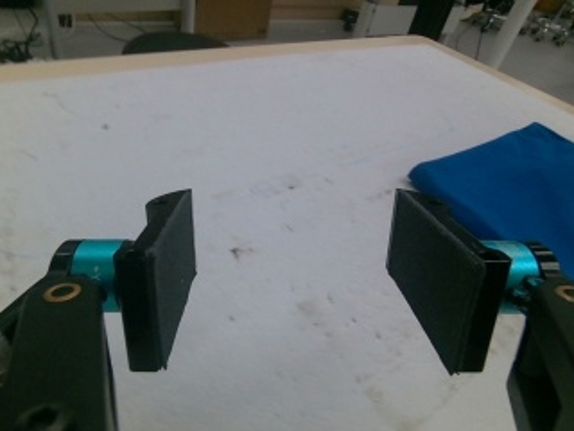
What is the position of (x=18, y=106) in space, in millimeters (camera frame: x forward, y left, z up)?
(287, 209, 85)

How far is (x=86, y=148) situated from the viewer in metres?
0.266

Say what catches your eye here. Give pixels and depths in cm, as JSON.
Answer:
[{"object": "cloth", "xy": [540, 180], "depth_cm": 33.7}]

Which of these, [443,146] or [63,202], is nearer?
[63,202]

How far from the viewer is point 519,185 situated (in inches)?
12.95

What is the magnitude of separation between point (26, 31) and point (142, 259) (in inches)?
78.53

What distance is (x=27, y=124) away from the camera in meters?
0.271

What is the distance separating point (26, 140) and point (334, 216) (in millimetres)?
221

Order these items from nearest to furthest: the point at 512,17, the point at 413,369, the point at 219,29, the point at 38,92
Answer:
the point at 413,369 < the point at 38,92 < the point at 512,17 < the point at 219,29

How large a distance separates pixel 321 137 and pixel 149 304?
285 mm

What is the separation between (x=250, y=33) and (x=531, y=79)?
6.249ft

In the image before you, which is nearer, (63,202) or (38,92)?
(63,202)

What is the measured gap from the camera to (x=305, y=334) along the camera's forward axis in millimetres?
193

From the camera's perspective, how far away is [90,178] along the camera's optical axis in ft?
0.800

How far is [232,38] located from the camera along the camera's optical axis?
2214 millimetres

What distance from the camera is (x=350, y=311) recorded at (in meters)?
0.210

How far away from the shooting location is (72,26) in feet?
6.489

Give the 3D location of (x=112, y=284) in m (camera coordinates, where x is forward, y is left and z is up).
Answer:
(0.076, 0.035, -0.014)
